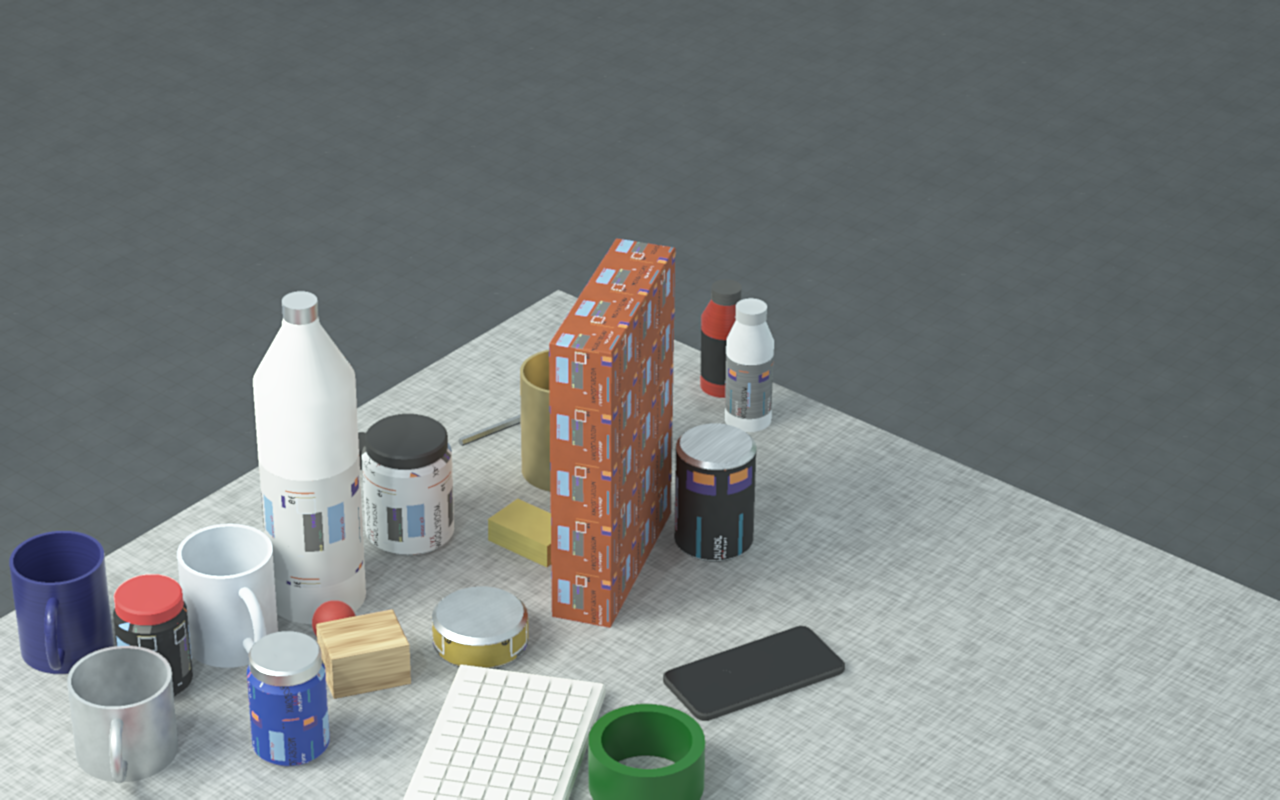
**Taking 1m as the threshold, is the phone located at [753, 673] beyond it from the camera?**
Yes

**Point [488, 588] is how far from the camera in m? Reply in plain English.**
I'd say 2.75m.

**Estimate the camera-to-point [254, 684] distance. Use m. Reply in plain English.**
Point [254, 684] sits about 2.55m away.

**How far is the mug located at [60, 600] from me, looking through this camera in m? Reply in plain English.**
Maybe 2.65m.

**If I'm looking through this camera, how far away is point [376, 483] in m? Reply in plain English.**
Point [376, 483] sits about 2.81m away.

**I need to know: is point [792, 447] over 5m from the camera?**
No

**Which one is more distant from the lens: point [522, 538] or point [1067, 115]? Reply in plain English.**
It's point [1067, 115].

